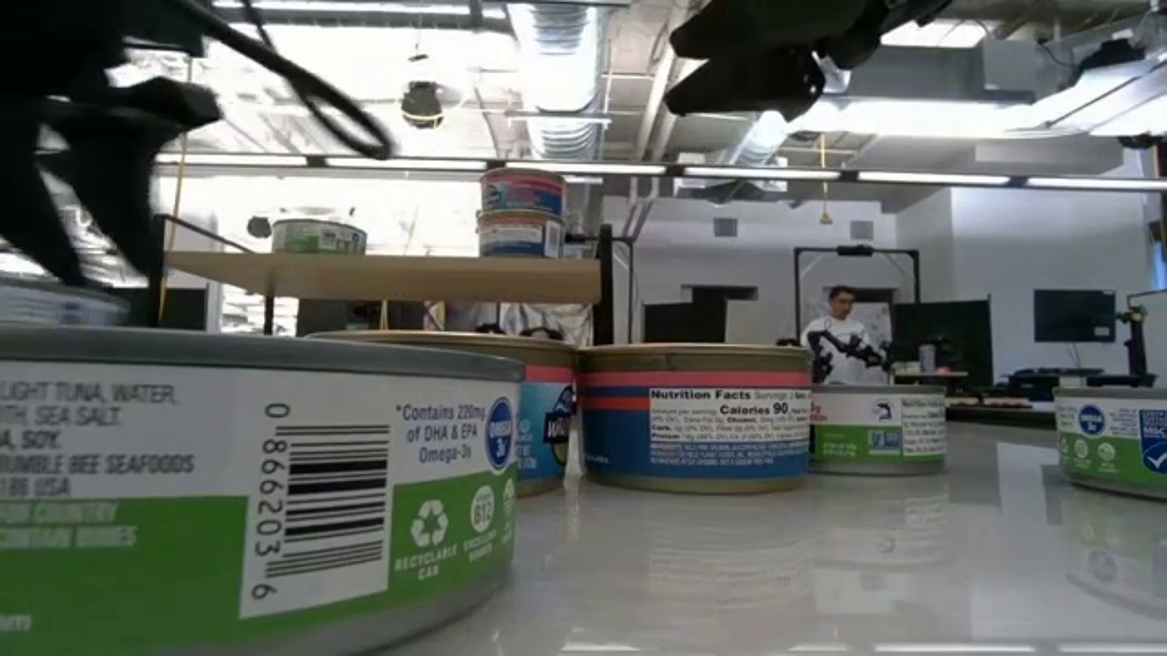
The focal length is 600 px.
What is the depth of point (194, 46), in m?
0.258
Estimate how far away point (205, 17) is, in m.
0.266
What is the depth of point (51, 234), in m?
0.247
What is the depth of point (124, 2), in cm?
22.5
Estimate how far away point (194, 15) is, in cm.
25.6
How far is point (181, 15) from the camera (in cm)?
24.9
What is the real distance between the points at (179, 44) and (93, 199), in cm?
9.2
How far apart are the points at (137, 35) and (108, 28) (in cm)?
0.9
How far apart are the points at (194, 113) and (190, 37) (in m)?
0.073
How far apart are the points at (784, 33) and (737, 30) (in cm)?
2.1
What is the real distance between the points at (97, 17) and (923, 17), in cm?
37.4
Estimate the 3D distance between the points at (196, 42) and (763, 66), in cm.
28.0
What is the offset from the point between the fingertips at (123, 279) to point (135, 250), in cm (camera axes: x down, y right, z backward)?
-1.5, -0.4, -1.3
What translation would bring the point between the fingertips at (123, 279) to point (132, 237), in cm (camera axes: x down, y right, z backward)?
-2.1, -0.5, -1.2
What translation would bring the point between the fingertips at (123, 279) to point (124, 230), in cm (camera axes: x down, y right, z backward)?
-2.5, -0.8, -1.2
